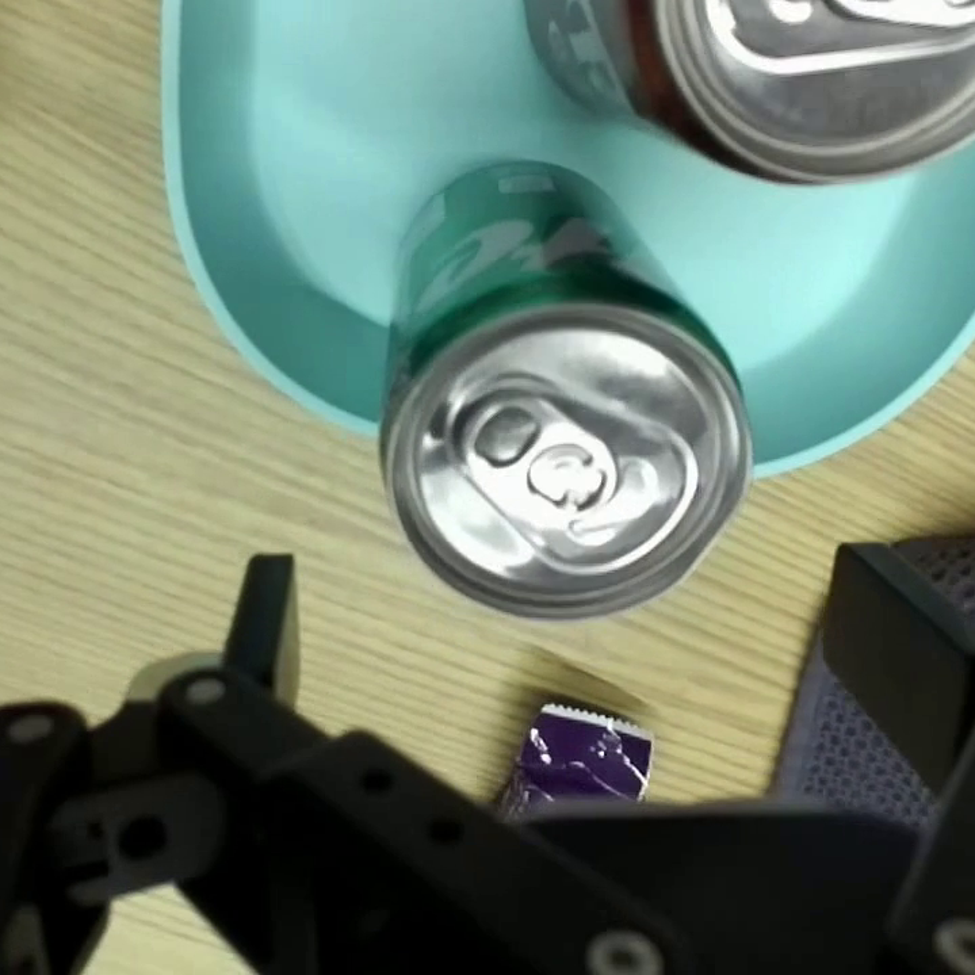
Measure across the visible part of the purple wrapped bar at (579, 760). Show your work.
Actual size: about 4.2 cm
Edge pixels: (513, 760), (650, 760)
Size in the image = 650 - 513 = 137 px
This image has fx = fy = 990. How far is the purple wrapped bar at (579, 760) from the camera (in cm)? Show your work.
Depth = focal length * actual size / size in the image = 990 * 4.2 / 137 = 30.4 cm
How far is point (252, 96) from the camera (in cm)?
22.2
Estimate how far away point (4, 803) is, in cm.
9.4
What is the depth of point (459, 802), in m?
0.09
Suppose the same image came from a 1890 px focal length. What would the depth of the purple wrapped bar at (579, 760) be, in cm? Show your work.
Depth = focal length * actual size / size in the image = 1890 * 4.2 / 137 = 57.9 cm
